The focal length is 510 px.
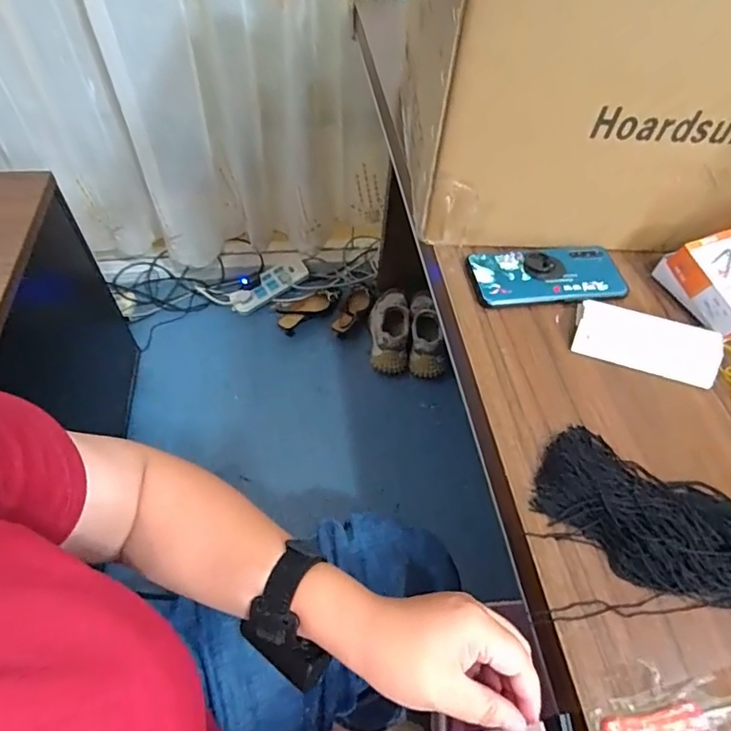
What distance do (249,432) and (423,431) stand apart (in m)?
0.45

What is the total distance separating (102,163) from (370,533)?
1.14 meters

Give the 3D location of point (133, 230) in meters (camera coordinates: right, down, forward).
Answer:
(-0.601, -0.349, 1.318)

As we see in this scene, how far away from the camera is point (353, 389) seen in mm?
1341

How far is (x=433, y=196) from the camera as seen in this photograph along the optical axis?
0.51 metres

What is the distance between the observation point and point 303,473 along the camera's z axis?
1.24 meters

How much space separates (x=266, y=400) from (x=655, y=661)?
3.713 ft

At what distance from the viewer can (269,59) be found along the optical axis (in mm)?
1147

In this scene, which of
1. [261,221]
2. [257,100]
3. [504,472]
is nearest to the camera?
[504,472]

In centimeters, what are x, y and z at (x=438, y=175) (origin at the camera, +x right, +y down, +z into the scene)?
(7.1, -18.4, 49.1)

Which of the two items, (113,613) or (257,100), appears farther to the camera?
(257,100)

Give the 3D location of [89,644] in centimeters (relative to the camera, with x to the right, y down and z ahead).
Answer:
(-11.9, 12.0, 21.9)

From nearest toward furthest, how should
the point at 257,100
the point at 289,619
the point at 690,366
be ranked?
the point at 289,619 < the point at 690,366 < the point at 257,100

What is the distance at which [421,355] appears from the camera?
52.72 inches

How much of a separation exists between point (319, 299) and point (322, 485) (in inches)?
21.74

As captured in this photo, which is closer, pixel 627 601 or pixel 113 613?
pixel 113 613

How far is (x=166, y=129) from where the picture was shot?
117.8cm

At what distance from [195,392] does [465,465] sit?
0.74m

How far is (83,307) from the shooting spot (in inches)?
42.42

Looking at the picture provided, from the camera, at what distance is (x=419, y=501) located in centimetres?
110.4

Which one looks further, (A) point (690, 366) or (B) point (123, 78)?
(B) point (123, 78)

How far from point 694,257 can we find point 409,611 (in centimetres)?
43.6

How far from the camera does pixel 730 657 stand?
1.114 ft
